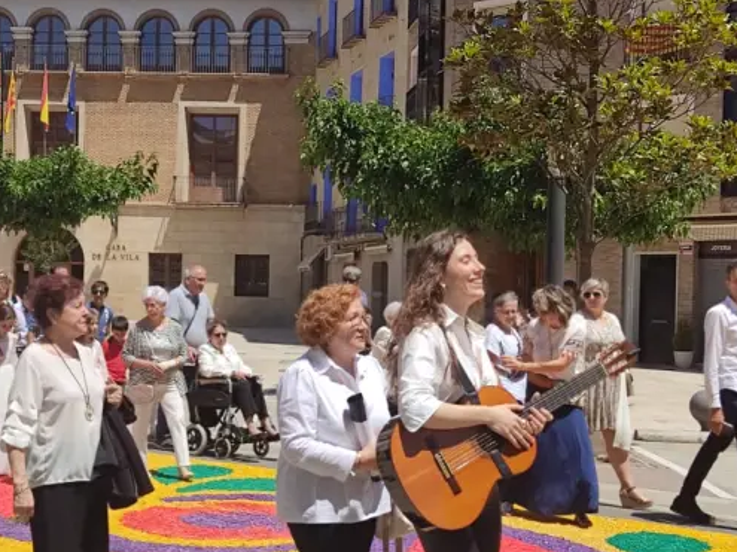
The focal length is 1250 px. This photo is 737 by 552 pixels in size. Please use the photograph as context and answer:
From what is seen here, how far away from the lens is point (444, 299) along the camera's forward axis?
4364 millimetres

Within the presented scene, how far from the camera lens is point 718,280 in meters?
29.1

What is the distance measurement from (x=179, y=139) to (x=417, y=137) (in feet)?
89.0

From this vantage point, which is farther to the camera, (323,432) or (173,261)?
(173,261)

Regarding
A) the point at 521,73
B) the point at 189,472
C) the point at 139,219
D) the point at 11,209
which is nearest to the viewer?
the point at 189,472

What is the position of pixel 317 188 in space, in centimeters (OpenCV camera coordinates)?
(-184, -317, 4515)

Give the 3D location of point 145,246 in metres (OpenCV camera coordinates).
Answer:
(-8.29, -1.11, 45.97)

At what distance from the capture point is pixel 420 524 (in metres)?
4.20

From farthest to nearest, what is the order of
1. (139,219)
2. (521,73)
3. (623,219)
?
(139,219)
(623,219)
(521,73)

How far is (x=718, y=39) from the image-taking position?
14085mm

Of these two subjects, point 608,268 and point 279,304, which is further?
point 279,304

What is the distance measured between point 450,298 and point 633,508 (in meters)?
6.07

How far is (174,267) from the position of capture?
152 feet

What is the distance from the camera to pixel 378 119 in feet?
69.9

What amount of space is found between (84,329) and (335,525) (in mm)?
1572

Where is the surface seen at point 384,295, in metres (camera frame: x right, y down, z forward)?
(0.50, 0.60, 38.80)

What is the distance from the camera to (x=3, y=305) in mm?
11138

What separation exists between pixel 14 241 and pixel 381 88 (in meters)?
15.9

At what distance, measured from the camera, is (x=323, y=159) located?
21417mm

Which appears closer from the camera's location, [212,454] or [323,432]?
[323,432]

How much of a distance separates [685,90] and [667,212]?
6781 mm

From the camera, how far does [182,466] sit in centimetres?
1085

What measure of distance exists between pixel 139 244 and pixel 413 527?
42514mm
